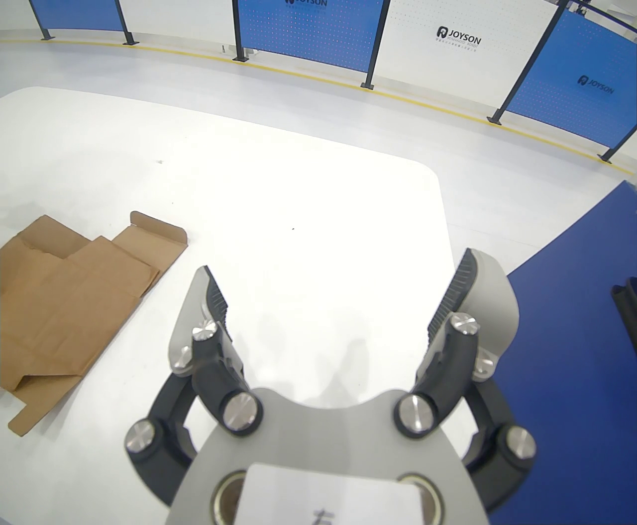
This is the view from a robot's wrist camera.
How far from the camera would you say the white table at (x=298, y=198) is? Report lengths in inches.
14.6
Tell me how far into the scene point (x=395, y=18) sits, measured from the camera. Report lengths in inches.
86.8
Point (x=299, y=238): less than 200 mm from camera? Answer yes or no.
no
